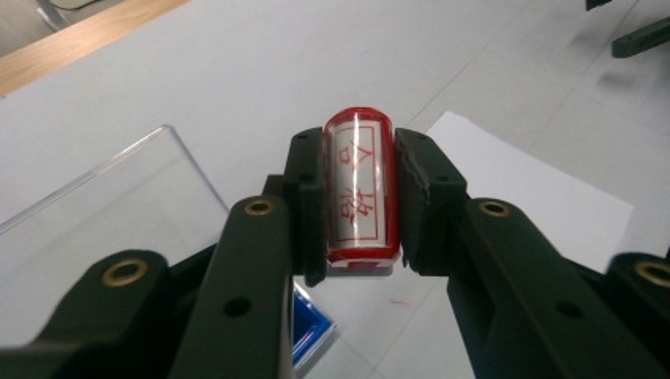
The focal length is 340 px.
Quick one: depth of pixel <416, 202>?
3.5 in
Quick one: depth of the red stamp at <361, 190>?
4.0 in
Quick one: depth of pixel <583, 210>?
9.9 in
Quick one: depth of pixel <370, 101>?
12.2 in
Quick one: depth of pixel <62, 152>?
11.0 in
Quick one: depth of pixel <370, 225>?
3.9 in
